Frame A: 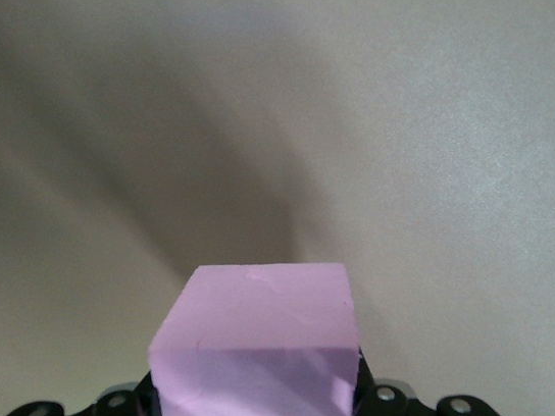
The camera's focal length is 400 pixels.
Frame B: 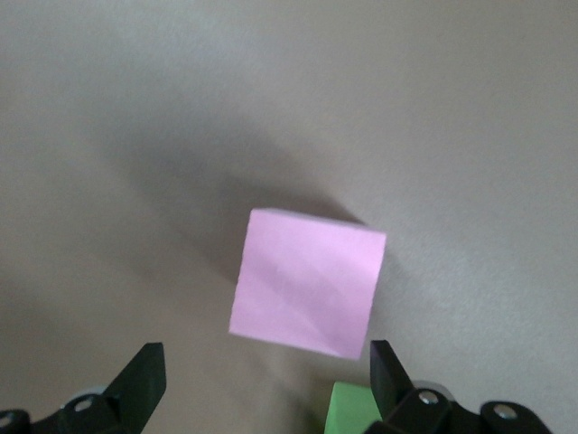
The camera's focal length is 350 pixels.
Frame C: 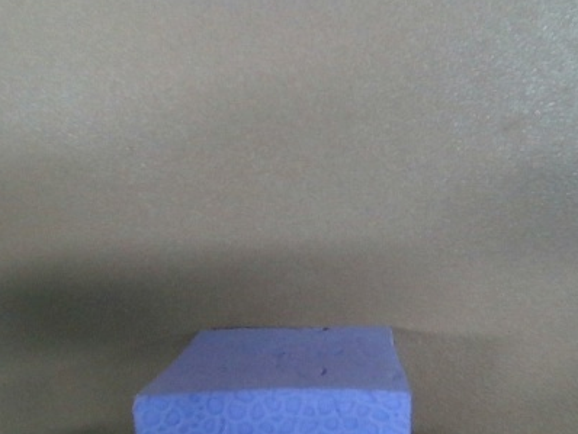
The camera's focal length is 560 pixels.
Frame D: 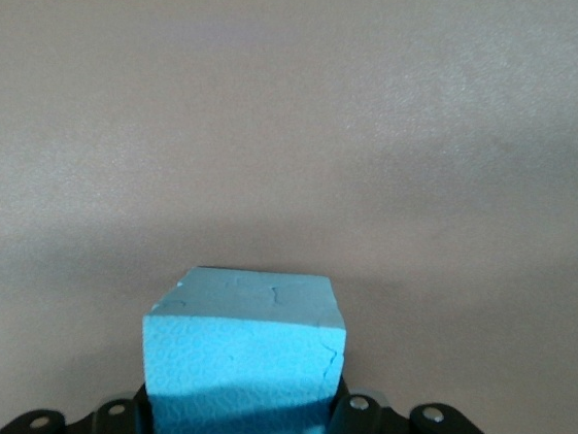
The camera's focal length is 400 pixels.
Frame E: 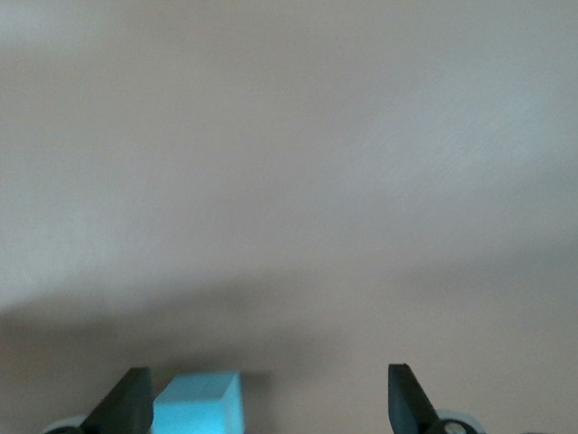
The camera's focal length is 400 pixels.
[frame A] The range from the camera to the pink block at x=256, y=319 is 12 cm.
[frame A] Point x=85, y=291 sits 25 cm from the camera.
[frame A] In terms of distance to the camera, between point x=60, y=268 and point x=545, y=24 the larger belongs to point x=60, y=268.
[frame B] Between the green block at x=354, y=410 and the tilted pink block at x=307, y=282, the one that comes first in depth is the tilted pink block.
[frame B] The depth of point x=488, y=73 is 20 cm.
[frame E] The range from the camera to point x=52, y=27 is 38 cm.
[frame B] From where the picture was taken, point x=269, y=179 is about 21 cm away.
